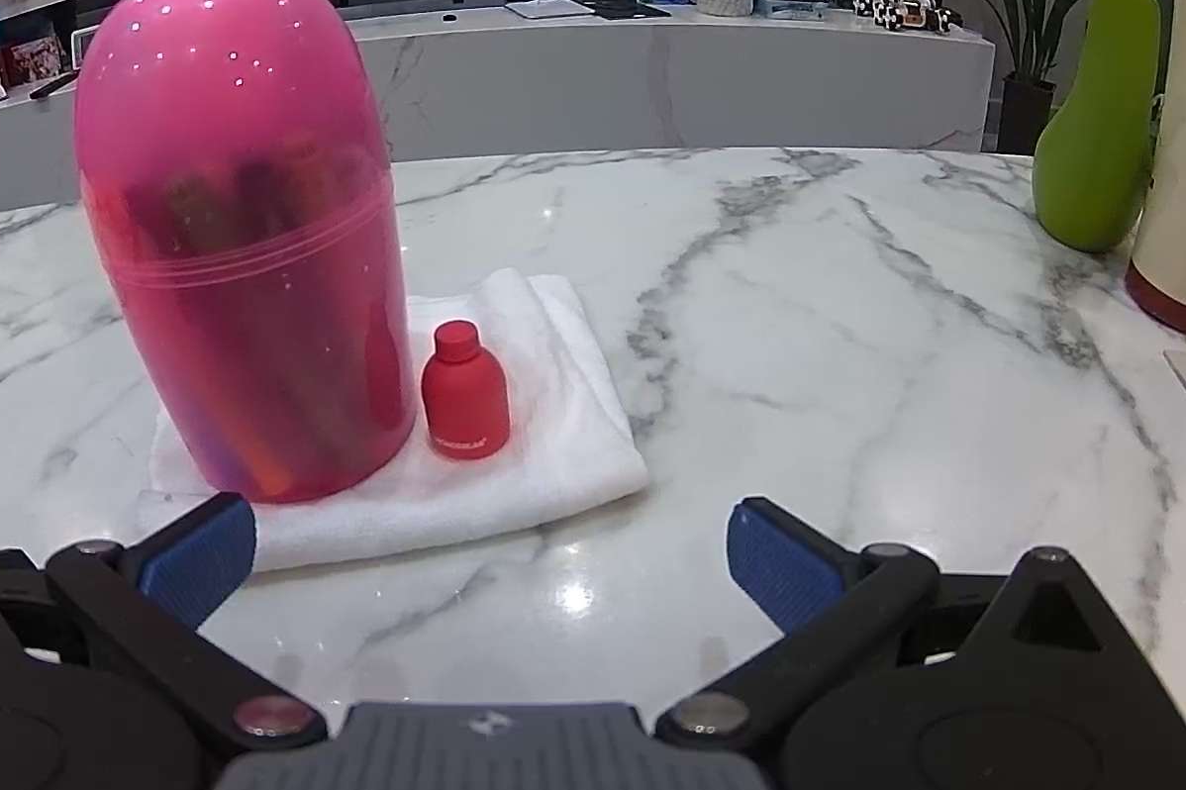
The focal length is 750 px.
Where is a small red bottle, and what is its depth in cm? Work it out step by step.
Pixel: (464, 391)
Endpoints: (454, 318), (474, 459)
Apparent size = sqrt((474 - 454)^2 + (459 - 318)^2) = 142 px
Actual size: about 4.4 cm
Depth = focal length * actual size / apparent size = 750 * 4.4 / 142 = 23.2 cm
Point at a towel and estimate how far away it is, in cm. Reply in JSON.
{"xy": [507, 488], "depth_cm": 21.3}
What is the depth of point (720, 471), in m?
0.226
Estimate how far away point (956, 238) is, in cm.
34.2
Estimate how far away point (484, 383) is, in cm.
22.0
